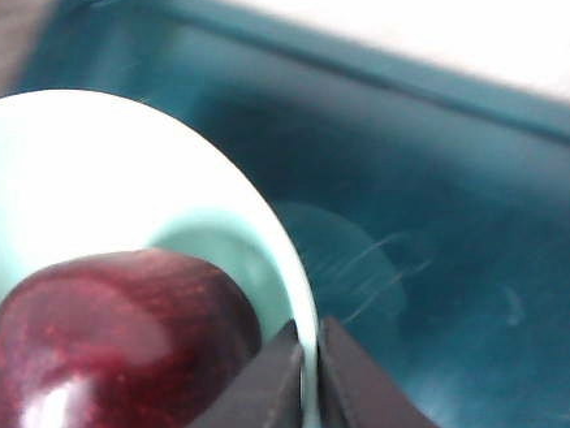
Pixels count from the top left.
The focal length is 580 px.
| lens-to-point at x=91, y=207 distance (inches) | 6.5 |
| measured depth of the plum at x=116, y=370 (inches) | 4.7 |
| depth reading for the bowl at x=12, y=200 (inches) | 6.3 |
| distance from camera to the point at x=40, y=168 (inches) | 6.0 |
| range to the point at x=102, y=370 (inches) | 4.6 |
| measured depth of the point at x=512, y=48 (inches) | 7.7 |
